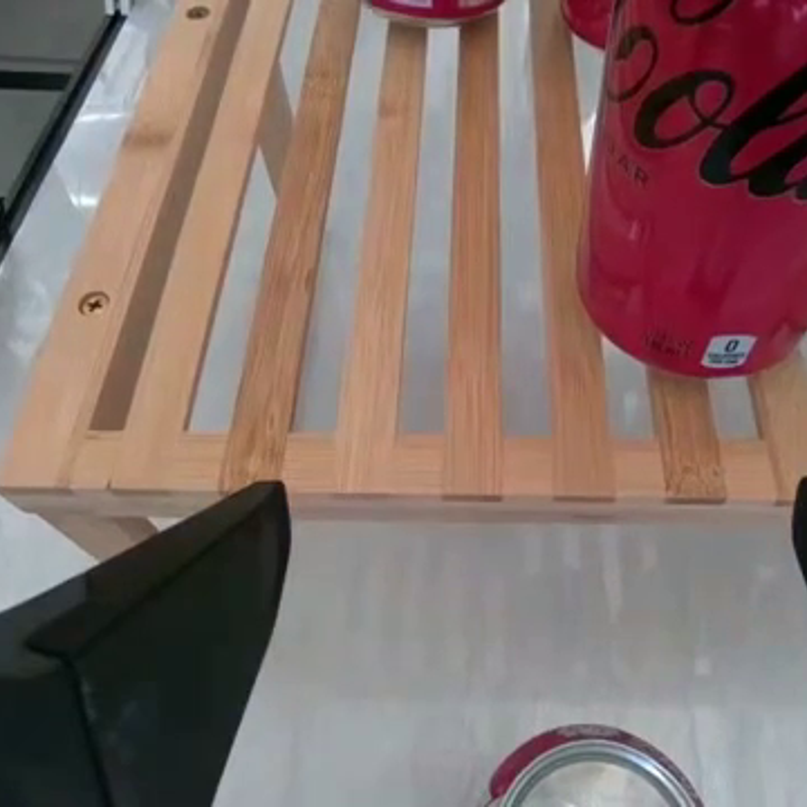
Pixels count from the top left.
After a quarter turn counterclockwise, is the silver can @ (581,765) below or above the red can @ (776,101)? below
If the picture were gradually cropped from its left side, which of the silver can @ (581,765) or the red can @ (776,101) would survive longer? the red can
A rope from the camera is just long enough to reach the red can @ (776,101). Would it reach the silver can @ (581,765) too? no
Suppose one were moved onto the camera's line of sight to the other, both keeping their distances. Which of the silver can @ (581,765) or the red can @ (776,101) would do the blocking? the red can
